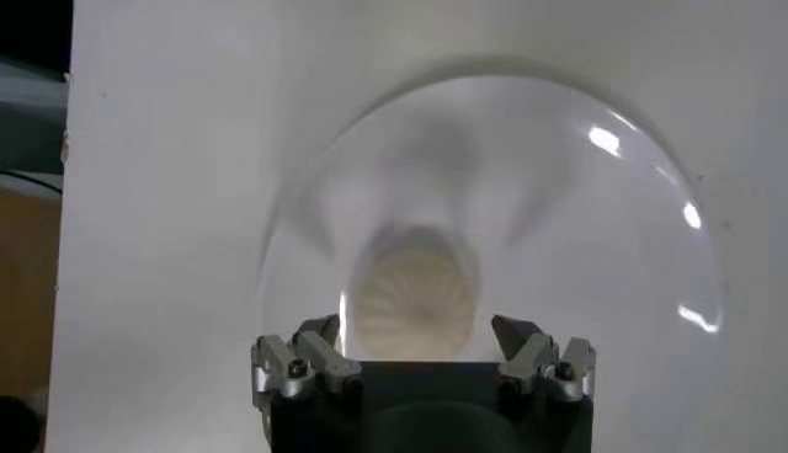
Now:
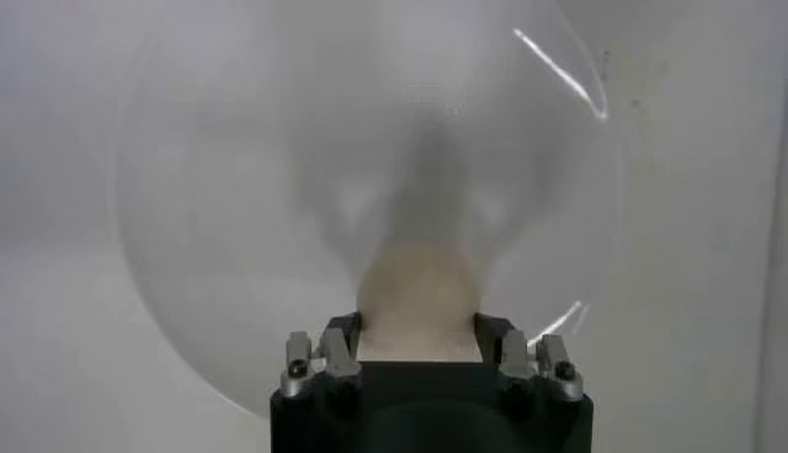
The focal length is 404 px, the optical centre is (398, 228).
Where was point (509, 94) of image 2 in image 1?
[611, 224]
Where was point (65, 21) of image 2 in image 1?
[211, 169]
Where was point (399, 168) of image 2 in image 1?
[509, 295]
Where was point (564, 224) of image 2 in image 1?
[660, 342]
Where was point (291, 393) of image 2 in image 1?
on the gripper
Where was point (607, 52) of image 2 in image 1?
[704, 179]
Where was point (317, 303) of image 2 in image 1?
hidden
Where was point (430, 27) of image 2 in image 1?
[540, 166]
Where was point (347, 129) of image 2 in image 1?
[463, 262]
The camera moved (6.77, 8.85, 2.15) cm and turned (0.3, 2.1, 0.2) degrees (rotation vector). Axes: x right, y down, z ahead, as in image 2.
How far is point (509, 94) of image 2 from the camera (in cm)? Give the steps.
Same point in image 1: (611, 224)
Lens distortion: small
Without the rotation = (611, 224) rotated by (-0.3, -2.1, -0.2) degrees = (592, 225)
Shift in y = 225 − 94 = 131 px
Pixels from centre = 225 − 228 = -3 px
Depth = (focal length × move down − pixels from centre × move ahead) / shift = (404 × 8.85 − (-3) × 2.15) / 131 = (3575.4 − (-6.45)) / 131 = 3581.85 / 131 = 27.3 cm
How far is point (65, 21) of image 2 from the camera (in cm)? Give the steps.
Same point in image 1: (211, 169)
Lens distortion: small
Without the rotation = (211, 169) rotated by (-0.3, -2.1, -0.2) degrees = (193, 171)
Shift in y = 171 − 21 = 150 px
Pixels from centre = 171 − 228 = -57 px
Depth = (focal length × move down − pixels from centre × move ahead) / shift = (404 × 8.85 − (-57) × 2.15) / 150 = (3575.4 − (-122.55)) / 150 = 3697.95 / 150 = 24.7 cm
